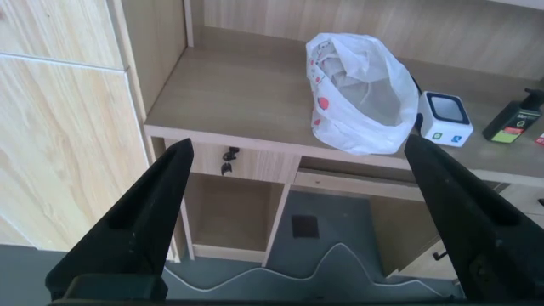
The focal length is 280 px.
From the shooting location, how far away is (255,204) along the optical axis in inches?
38.26

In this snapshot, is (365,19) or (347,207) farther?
(347,207)

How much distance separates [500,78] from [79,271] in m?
1.049

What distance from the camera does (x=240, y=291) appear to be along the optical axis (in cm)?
88.6

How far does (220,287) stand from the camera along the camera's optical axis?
0.882m

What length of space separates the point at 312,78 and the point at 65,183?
0.547m

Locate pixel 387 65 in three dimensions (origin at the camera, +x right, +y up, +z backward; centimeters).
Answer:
(24.7, 19.5, -58.6)

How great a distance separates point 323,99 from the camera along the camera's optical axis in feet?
1.591

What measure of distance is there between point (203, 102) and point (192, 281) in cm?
61.2

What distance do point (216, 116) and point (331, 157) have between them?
0.223 meters

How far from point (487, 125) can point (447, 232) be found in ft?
2.321

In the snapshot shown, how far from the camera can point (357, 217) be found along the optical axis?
111.2cm

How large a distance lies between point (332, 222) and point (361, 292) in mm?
257

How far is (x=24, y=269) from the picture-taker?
0.830m

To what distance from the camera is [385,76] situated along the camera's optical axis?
23.60 inches

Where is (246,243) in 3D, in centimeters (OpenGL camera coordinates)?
(-7.1, -26.5, -88.1)

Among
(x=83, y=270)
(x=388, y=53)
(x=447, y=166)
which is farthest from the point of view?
(x=388, y=53)

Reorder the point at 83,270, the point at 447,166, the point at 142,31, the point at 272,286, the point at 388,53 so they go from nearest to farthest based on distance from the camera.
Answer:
the point at 83,270
the point at 447,166
the point at 142,31
the point at 388,53
the point at 272,286

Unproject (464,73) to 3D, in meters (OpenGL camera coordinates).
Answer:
(0.549, 0.241, -0.785)

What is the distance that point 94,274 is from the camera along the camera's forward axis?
0.068 m

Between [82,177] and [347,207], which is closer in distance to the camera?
[82,177]

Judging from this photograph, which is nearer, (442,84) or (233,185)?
(442,84)

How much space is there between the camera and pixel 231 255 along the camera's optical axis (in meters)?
0.906
